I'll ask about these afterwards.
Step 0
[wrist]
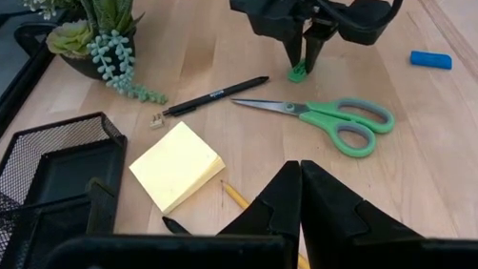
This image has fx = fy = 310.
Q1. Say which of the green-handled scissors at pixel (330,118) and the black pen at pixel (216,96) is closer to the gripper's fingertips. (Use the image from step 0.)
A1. The green-handled scissors is closer.

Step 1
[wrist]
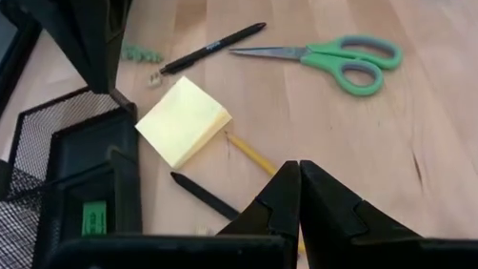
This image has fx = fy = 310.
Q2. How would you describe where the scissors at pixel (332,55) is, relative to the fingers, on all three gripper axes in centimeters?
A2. 5.6 cm to the right, 0.9 cm up and 24.0 cm forward.

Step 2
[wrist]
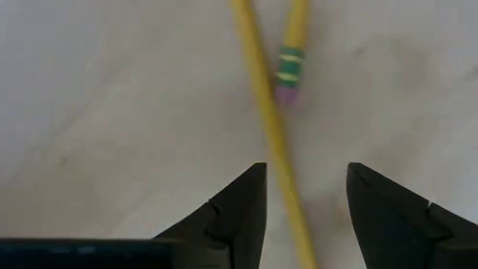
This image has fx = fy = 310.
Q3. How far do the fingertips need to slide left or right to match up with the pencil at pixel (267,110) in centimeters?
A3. Just about 1.1 cm to the left.

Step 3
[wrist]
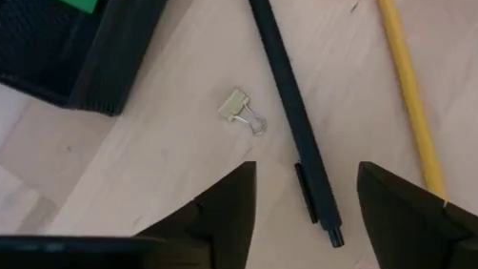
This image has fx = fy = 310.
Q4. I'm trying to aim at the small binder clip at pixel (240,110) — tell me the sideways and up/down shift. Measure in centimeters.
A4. Roughly 2.5 cm to the left and 0.7 cm up.

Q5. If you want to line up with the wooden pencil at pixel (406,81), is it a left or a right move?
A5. Going by the photo, right.

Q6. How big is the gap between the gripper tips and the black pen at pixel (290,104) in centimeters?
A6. Estimated at 4.9 cm.

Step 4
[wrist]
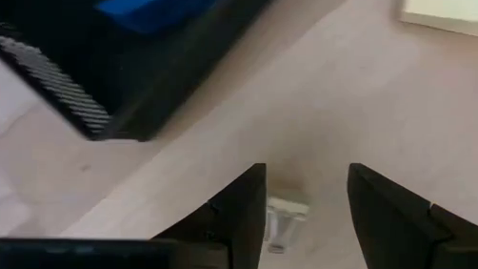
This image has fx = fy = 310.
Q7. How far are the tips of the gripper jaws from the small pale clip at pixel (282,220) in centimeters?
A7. About 2.3 cm.

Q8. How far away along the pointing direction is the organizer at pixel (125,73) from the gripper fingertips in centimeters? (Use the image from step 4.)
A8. 2.3 cm forward.

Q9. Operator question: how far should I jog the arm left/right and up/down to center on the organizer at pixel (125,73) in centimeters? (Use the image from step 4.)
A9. Needs 6.7 cm to the left and 3.2 cm up to point at the organizer at pixel (125,73).

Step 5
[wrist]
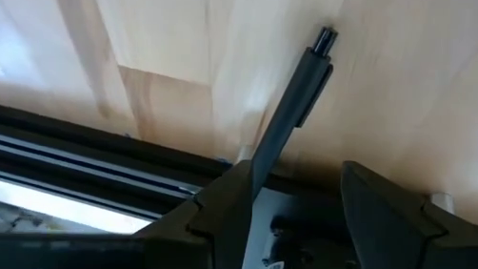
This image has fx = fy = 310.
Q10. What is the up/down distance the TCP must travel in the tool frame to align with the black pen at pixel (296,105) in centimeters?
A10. 1.9 cm up in the wrist view.

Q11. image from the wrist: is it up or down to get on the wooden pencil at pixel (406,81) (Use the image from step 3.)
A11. The gripper should go up.

